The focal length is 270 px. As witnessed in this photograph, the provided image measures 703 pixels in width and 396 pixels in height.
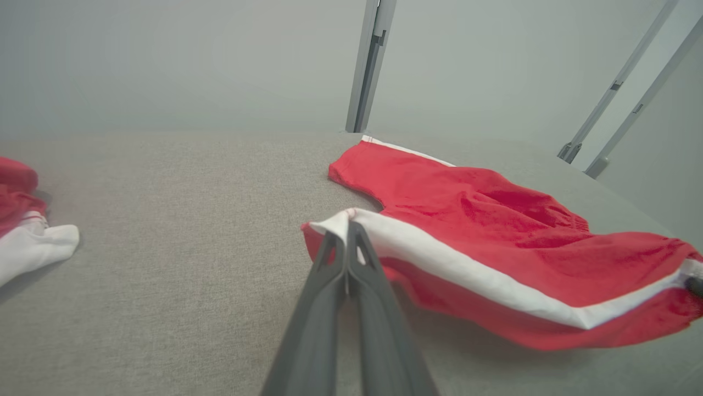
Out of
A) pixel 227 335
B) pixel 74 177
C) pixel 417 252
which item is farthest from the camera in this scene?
pixel 74 177

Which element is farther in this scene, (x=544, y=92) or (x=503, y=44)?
(x=544, y=92)

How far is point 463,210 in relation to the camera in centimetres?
31.3

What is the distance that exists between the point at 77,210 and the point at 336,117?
616 mm

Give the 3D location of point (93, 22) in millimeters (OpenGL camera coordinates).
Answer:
(-481, 352, -467)

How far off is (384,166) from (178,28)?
516 mm

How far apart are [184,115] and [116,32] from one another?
189mm

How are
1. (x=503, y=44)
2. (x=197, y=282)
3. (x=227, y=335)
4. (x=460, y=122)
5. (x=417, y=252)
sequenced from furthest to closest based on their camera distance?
1. (x=460, y=122)
2. (x=503, y=44)
3. (x=197, y=282)
4. (x=227, y=335)
5. (x=417, y=252)

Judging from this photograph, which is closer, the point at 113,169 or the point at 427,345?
the point at 427,345

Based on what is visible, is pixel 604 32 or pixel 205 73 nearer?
pixel 205 73

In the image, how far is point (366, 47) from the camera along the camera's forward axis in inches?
26.08

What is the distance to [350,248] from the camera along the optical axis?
9.0 cm

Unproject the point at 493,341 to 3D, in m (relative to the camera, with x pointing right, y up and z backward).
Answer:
(0.119, -0.110, -0.223)

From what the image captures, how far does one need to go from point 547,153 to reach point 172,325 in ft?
2.388

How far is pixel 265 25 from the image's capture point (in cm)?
56.3

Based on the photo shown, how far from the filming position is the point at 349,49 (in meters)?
0.648

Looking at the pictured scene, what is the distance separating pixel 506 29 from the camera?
724mm

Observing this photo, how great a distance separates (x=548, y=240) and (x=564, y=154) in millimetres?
1168

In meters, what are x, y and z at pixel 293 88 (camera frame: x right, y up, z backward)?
(-0.145, 0.305, -0.666)

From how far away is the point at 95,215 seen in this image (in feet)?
0.784

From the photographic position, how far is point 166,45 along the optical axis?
531 mm

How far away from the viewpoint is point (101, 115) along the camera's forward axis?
1.864 ft

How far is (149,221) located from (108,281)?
0.212ft
